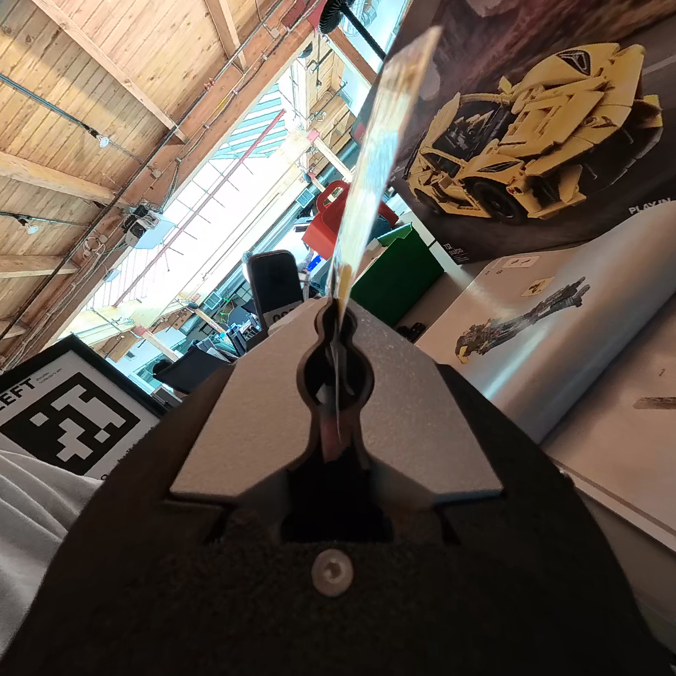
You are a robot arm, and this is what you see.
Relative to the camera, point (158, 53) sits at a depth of 362.0 centimeters.
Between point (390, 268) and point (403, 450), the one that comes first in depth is point (403, 450).
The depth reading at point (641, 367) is 19.6 centimeters.
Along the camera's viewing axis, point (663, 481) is 15.3 centimeters out.
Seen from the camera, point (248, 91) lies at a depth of 475.1 centimeters.
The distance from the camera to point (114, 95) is 361.1 centimeters.
